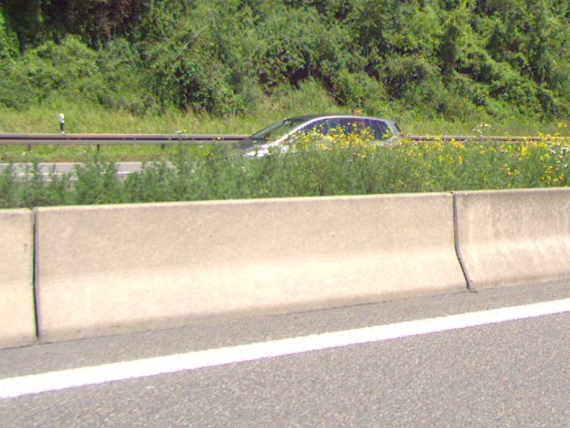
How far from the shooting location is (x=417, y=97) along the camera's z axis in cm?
3953

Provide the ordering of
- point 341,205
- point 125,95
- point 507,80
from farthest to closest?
point 507,80, point 125,95, point 341,205

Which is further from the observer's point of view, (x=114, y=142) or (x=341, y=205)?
(x=114, y=142)

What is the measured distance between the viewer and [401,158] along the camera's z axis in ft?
23.6

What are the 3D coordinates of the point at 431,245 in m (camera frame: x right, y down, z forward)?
(1.27, 0.26, 6.62)

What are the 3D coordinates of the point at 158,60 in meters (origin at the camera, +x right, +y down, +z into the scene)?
(-5.25, -6.13, 32.07)

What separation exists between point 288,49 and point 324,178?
89.3 ft

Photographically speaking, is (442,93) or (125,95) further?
(442,93)

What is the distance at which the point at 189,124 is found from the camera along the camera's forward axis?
93.1ft

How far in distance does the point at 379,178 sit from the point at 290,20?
105 ft

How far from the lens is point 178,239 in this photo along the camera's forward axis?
568cm

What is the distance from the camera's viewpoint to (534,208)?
7.29 meters

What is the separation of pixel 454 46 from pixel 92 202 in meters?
39.4

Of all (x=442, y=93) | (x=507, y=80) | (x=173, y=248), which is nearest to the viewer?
(x=173, y=248)

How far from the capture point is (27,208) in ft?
17.4

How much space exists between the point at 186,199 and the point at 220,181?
15.4 inches

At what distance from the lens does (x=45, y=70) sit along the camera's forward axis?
102 ft

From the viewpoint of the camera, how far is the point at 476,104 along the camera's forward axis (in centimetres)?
4006

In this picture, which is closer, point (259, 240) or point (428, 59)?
point (259, 240)

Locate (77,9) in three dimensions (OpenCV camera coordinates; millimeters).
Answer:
(-9522, -9013, 35462)

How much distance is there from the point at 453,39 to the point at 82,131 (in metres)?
25.9

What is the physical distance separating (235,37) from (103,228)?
32.7 metres

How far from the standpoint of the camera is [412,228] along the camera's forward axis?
21.7 ft
